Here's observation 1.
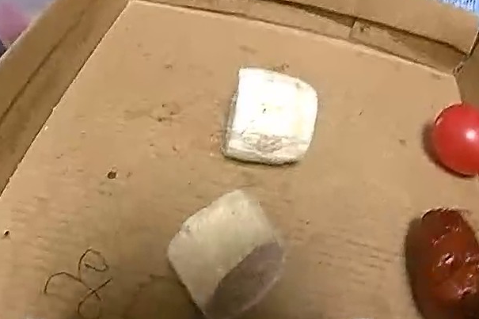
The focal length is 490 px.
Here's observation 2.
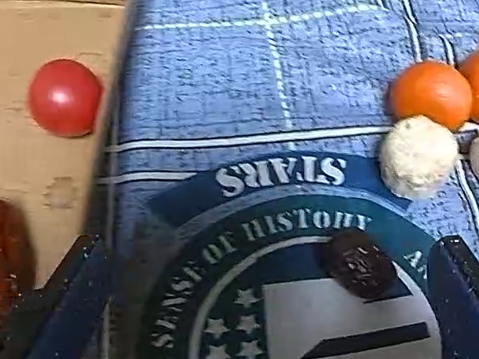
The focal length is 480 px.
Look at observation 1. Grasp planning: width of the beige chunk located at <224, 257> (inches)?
I'd say 1 inch.
